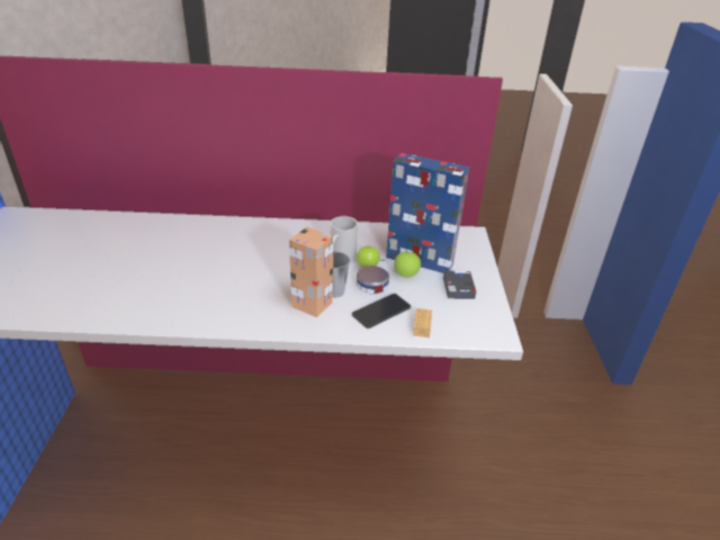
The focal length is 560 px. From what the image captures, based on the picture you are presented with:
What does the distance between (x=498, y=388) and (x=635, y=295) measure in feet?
2.126

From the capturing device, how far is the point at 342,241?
1.494m

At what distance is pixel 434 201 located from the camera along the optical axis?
4.627 ft

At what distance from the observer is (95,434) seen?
6.754ft

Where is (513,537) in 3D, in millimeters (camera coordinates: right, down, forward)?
(492, 855, 1797)

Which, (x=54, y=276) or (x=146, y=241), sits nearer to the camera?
(x=54, y=276)

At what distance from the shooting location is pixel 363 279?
4.663ft

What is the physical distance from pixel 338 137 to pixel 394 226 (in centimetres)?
40.6

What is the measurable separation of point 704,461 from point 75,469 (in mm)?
2249

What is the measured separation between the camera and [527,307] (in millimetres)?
2761

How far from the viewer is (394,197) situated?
1.451 metres

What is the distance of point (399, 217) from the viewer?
1477 mm

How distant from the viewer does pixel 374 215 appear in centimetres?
188.7

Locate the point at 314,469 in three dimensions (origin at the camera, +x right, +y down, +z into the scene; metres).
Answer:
(-0.160, 0.702, 1.973)

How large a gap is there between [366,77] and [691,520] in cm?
178.0

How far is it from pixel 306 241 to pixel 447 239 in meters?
0.397

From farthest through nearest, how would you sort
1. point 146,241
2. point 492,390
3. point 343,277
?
point 492,390
point 146,241
point 343,277

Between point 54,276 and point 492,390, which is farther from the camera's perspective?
point 492,390

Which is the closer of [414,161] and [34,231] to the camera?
[414,161]

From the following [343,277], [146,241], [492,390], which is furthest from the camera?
[492,390]

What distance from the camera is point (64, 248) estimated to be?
1549mm

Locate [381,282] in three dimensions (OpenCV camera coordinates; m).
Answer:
(0.055, 0.033, 1.415)

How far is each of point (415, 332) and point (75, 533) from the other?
51.37 inches
